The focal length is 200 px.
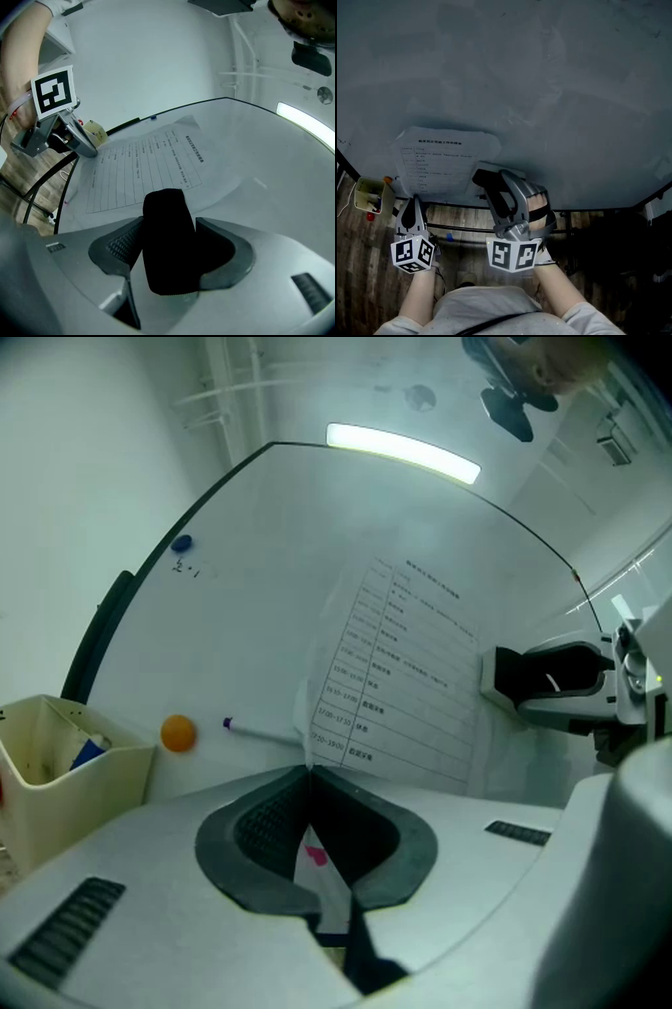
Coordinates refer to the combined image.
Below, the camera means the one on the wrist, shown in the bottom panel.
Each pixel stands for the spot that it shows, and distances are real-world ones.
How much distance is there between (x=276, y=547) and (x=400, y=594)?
0.500 ft

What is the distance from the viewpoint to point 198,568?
17.7 centimetres

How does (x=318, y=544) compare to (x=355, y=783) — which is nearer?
(x=355, y=783)

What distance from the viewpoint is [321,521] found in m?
0.230

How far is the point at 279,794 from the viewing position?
0.245 ft

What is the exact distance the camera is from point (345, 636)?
0.179 m

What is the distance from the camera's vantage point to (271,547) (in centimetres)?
20.1

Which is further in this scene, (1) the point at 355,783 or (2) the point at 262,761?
(2) the point at 262,761

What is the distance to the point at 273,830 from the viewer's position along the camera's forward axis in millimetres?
67

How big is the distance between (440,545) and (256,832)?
37.0 cm

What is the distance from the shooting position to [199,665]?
148 millimetres

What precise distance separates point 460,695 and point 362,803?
0.163m

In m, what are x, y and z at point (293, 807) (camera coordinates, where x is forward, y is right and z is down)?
(0.083, -0.019, 0.065)

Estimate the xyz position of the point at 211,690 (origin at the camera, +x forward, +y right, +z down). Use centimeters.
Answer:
(14.4, -10.2, 1.5)

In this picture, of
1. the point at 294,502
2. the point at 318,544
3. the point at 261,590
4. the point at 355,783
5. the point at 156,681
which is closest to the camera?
the point at 355,783

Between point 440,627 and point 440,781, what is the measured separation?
0.151 meters

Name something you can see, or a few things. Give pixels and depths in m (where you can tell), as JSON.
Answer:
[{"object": "orange magnet", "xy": [176, 732], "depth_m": 0.122}, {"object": "marker", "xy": [260, 729], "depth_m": 0.142}, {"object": "blue magnet", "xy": [183, 542], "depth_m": 0.179}, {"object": "paper", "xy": [405, 665], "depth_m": 0.181}, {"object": "cream bin", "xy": [45, 769]}]

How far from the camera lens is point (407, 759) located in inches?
6.13
